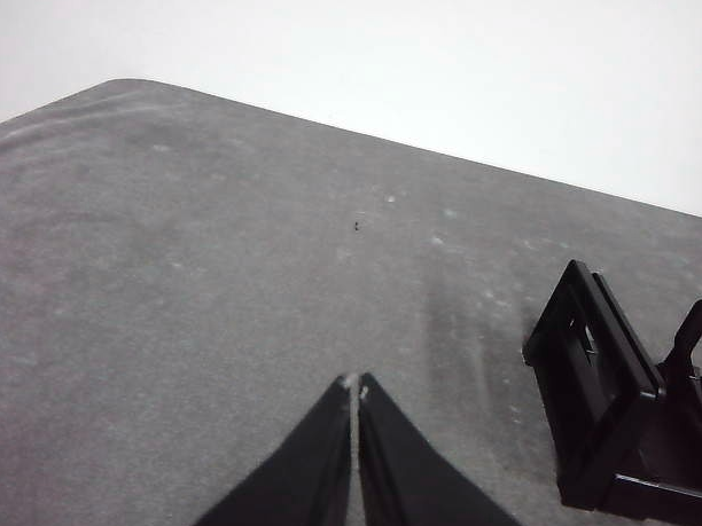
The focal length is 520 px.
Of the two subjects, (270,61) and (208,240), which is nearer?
(208,240)

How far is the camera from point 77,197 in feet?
1.35

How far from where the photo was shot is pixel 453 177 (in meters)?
0.64

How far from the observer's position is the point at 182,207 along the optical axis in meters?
0.43

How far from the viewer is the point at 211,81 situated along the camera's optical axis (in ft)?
2.28

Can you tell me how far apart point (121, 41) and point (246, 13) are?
6.87 inches

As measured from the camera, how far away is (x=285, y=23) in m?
0.65

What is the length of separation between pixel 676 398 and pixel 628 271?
0.21 m

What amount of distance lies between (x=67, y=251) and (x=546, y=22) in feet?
1.86

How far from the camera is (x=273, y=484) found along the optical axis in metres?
0.08

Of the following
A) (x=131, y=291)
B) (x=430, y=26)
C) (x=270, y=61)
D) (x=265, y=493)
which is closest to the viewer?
(x=265, y=493)

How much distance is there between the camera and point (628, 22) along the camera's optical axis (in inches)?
23.79

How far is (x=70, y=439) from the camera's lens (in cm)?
23.4

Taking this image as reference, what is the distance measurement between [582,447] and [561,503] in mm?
31

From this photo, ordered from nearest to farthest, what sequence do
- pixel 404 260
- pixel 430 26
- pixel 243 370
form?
pixel 243 370
pixel 404 260
pixel 430 26

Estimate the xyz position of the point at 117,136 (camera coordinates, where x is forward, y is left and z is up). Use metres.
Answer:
(0.525, 0.233, 0.126)

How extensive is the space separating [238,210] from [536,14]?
430 millimetres

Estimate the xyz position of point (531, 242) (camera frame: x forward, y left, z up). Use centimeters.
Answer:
(52.5, -18.2, 2.1)

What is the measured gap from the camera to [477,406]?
30.7 centimetres

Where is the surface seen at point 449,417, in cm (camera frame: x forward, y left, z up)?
(29.4, -5.6, -8.8)

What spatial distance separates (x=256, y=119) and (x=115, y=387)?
475 millimetres

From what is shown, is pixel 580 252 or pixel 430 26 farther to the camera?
pixel 430 26

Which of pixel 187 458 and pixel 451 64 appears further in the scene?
pixel 451 64
